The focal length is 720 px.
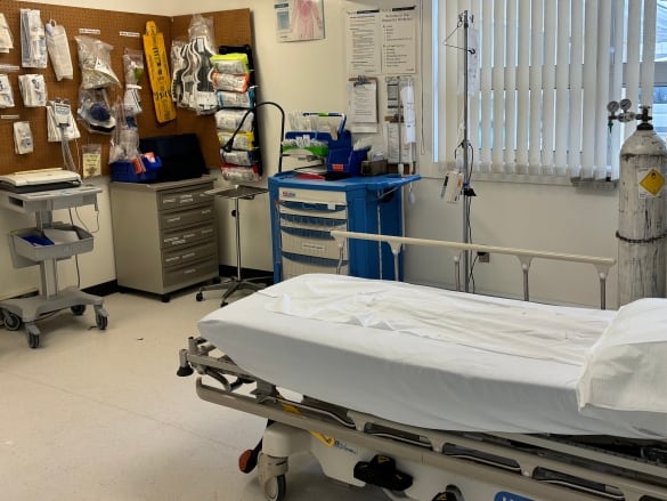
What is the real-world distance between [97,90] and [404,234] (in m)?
2.48

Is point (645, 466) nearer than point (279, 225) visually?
Yes

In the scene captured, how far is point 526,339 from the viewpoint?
2.39 metres

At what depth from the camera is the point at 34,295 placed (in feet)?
17.0

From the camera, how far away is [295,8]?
5154 mm

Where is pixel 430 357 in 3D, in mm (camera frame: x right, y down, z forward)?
(307, 339, 2266)

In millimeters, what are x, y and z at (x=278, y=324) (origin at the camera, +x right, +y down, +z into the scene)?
(-197, 268, 2622)

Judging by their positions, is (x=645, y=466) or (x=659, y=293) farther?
(x=659, y=293)

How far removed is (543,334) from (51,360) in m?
3.15

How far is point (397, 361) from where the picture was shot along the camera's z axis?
228 cm

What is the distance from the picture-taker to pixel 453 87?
178 inches

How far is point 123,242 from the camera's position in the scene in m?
5.59

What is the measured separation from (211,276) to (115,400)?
82.3 inches

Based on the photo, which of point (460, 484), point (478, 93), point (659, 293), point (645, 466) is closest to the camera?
point (645, 466)

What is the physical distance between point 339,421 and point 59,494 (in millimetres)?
1238

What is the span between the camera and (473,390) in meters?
2.14

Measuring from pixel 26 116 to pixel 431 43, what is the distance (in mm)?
2757

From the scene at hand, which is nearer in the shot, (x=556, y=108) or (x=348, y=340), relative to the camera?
(x=348, y=340)

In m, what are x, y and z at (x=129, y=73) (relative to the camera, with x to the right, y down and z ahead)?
(-1.54, -1.33, 5.54)

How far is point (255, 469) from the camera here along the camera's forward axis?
9.78ft

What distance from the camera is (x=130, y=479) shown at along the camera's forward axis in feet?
9.83

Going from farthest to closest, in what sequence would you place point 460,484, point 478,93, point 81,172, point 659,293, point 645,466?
1. point 81,172
2. point 478,93
3. point 659,293
4. point 460,484
5. point 645,466

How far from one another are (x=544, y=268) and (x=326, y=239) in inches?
54.2
